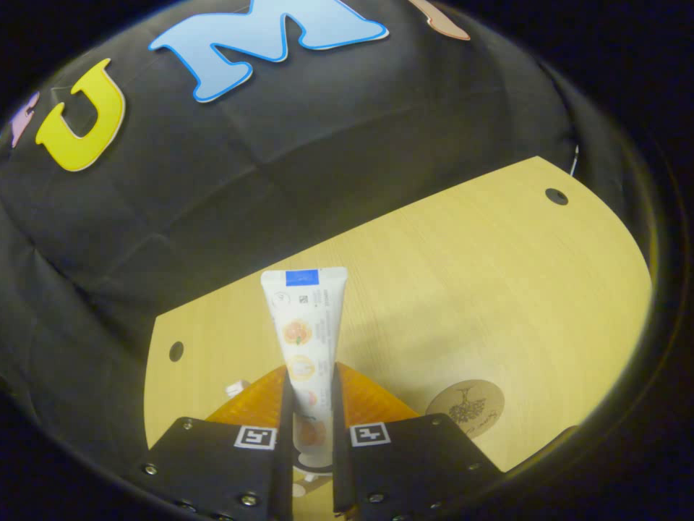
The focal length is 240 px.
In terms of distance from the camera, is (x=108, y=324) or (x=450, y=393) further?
(x=108, y=324)

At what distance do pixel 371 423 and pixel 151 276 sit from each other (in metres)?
0.629

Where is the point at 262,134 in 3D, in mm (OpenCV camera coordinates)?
(-118, -226, 305)

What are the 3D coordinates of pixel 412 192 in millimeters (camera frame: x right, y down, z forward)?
(129, -148, 430)

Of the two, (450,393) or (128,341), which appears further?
(128,341)

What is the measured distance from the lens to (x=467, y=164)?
0.406 meters

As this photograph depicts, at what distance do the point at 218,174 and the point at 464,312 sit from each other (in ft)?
1.410

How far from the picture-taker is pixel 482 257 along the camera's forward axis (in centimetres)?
29.8

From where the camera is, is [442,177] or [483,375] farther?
[442,177]

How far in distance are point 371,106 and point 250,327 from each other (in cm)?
44.7

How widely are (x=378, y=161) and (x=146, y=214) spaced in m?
0.454

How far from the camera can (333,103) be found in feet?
0.953

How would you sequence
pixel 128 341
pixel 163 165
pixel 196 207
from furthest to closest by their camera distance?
1. pixel 128 341
2. pixel 196 207
3. pixel 163 165

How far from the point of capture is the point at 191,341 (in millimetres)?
367

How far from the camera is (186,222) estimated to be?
380 millimetres

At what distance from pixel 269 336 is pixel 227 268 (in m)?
0.244

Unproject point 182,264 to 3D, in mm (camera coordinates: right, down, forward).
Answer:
(-368, 1, 447)

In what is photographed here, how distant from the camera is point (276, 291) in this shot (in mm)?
94

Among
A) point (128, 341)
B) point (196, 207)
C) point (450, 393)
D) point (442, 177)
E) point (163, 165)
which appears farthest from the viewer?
point (128, 341)

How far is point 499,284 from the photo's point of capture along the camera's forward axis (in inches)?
10.37

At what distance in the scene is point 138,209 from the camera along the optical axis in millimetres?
327

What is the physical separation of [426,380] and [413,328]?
7.5 centimetres

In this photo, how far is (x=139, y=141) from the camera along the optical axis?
239mm
